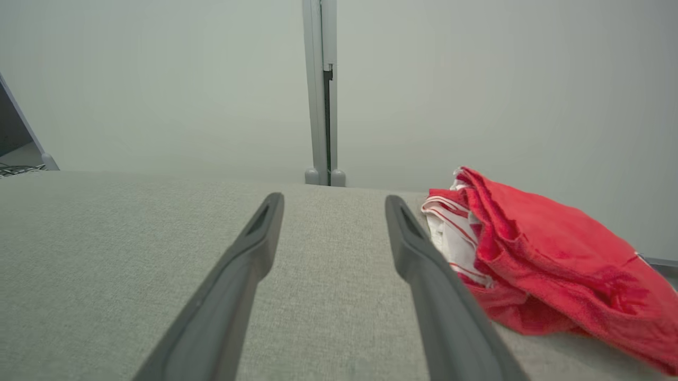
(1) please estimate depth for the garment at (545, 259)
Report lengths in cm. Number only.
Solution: 16.7
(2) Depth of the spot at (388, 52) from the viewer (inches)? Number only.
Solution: 20.9
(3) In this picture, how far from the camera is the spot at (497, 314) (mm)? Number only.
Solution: 196
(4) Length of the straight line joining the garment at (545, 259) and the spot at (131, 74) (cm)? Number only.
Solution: 88.2
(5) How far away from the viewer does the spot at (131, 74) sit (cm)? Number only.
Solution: 64.9
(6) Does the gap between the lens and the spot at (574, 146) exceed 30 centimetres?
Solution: Yes
